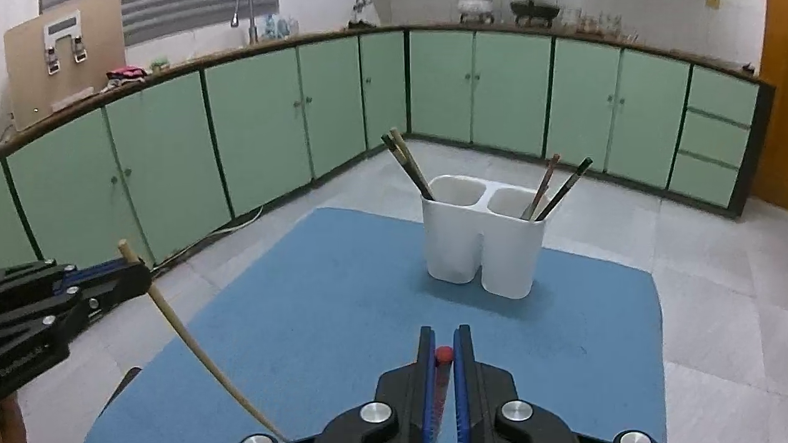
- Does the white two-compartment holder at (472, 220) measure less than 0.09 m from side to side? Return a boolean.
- false
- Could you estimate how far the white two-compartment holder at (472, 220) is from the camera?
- 443 mm
